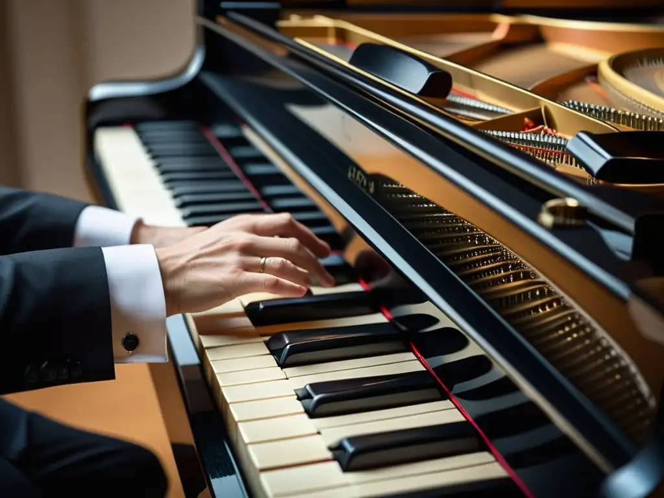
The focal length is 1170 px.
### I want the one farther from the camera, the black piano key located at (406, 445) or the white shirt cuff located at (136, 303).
The white shirt cuff

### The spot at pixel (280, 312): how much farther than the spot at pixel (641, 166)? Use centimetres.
16.2cm

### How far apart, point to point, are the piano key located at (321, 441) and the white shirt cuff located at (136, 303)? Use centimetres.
21.9cm

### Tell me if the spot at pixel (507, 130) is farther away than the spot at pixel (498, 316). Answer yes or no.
Yes

